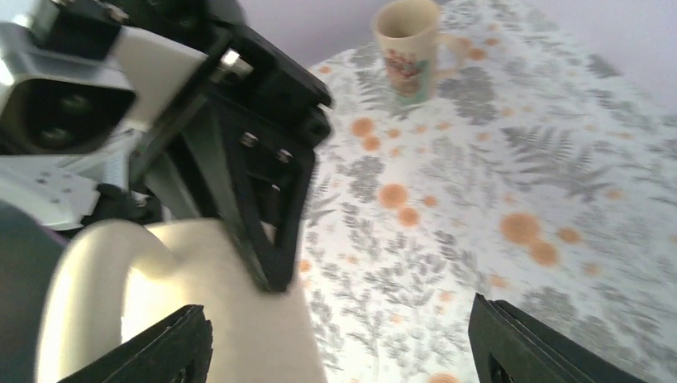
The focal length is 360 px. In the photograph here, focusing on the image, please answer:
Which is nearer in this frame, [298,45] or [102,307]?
[102,307]

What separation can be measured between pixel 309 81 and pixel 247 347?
0.405ft

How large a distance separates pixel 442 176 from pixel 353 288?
0.205 m

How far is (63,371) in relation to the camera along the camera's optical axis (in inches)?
3.02

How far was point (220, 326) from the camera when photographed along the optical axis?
0.398ft

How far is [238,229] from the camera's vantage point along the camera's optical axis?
137 mm

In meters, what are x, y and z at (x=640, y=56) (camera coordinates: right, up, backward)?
(0.418, 0.187, -0.488)

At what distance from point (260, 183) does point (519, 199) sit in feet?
1.335

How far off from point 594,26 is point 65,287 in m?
0.700

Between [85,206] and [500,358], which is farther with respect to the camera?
[85,206]

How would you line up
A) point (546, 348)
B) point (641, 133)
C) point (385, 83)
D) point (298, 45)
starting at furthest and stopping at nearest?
point (298, 45) > point (385, 83) > point (641, 133) > point (546, 348)

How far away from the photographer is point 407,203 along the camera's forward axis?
0.510m

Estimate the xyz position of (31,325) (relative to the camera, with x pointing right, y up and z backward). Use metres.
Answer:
(-0.497, -0.217, -0.568)

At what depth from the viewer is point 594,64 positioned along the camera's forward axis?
1.790 ft

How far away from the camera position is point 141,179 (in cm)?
16.8

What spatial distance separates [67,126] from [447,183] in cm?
45.9

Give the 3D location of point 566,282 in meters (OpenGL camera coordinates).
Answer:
(0.265, -0.105, -0.406)

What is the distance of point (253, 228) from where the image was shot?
5.45 inches

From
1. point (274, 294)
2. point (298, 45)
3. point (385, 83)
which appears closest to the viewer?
point (274, 294)

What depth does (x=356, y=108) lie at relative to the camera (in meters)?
0.628

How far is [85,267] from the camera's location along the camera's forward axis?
0.292ft

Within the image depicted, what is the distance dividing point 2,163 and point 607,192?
2.283ft
